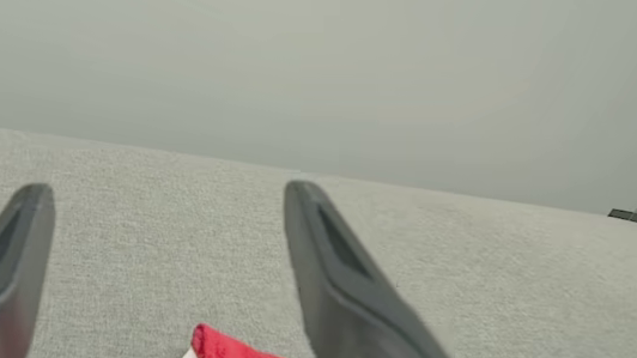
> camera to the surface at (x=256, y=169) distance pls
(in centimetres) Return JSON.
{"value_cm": 52.4}
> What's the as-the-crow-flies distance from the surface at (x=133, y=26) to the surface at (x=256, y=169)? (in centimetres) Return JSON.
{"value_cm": 25.6}
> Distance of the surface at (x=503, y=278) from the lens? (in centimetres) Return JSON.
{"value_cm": 47.7}
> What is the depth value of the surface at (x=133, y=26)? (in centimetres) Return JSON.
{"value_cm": 64.2}
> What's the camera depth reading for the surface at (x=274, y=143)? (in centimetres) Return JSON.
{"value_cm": 76.8}
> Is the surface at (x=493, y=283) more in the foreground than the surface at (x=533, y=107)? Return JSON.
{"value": true}
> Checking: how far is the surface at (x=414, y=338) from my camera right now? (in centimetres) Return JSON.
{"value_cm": 8.0}
